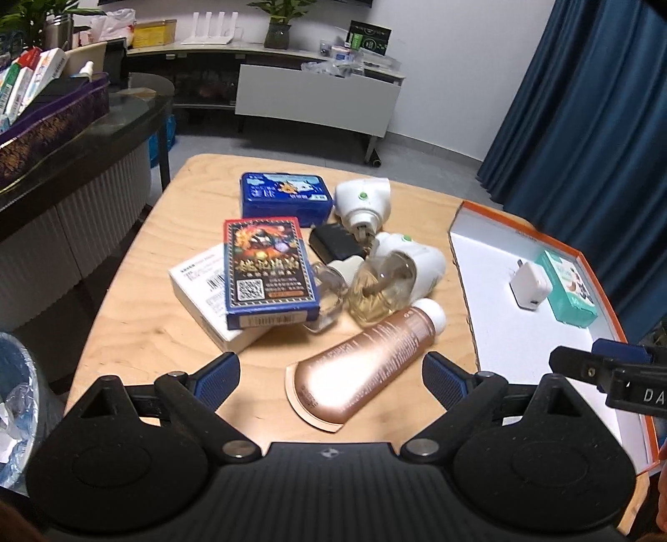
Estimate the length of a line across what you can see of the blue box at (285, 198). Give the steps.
Physical size ≈ 9.0 cm
Endpoints: (241, 196), (332, 202)
Size in the image = √((332 − 241)² + (202 − 196)²) = 91 px
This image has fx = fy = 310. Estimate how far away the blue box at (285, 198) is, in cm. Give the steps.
Distance from the camera = focal length × physical size ÷ size in the image = 310 × 9.0 ÷ 91 = 30.7 cm
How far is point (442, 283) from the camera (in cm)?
30.8
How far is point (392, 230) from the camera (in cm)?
34.9
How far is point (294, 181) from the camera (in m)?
0.31
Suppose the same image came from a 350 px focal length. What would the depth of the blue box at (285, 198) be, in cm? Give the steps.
Distance from the camera = focal length × physical size ÷ size in the image = 350 × 9.0 ÷ 91 = 34.6 cm
